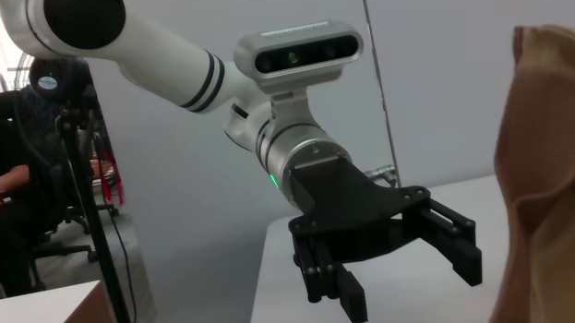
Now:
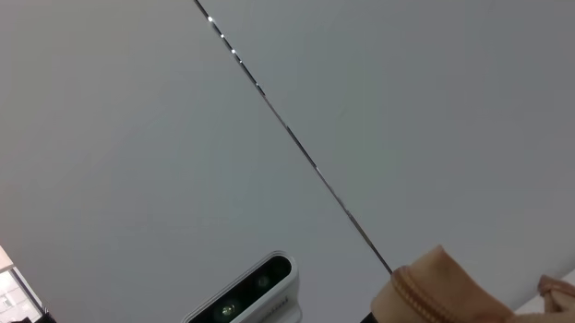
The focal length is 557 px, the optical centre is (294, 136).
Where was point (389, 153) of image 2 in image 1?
[432, 10]
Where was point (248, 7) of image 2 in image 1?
out of view
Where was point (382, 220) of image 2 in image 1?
[399, 65]
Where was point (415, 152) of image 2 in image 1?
[454, 19]
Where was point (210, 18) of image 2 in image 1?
out of view
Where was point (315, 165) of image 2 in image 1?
out of view
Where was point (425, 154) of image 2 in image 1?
[462, 24]
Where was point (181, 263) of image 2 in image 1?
[214, 29]
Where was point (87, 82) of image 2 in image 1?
out of view
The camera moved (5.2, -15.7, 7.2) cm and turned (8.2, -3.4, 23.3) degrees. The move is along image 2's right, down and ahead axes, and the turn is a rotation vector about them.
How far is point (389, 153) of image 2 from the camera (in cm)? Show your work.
In image 1: (432, 10)
Lens distortion: small
Without the rotation = (432, 10) rotated by (-8.2, 3.4, -23.3) degrees = (418, 39)
Parallax in y = 39 - 153 = -114 px
Pixels from centre = 39 - 136 = -97 px
Depth = (focal length * move down - pixels from centre * move ahead) / parallax = (557 * (-15.7) - (-97) * 7.2) / (-114) = (-8744.9 - (-698.4)) / (-114) = -8046.5 / (-114) = 70.6 cm
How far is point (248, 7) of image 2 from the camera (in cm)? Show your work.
In image 1: out of view, so can't triangulate
Estimated depth ~ 70.8 cm
